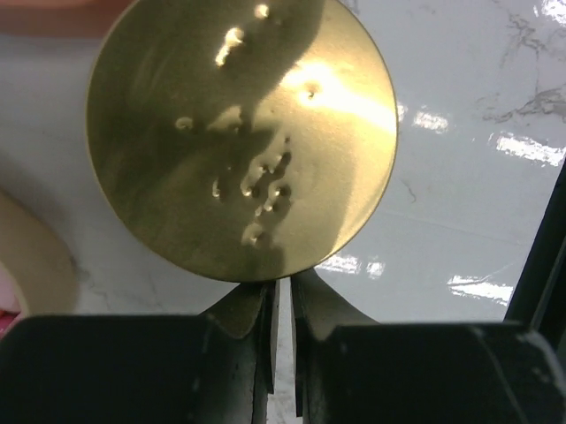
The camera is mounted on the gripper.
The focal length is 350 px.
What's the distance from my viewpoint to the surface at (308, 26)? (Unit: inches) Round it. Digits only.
4
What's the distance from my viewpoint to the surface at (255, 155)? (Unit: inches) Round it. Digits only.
4
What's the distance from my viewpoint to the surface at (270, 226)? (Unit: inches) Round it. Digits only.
4
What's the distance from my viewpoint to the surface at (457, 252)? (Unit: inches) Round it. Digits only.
7
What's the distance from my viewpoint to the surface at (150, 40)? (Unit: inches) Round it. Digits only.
3
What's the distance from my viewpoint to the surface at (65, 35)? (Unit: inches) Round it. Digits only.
5
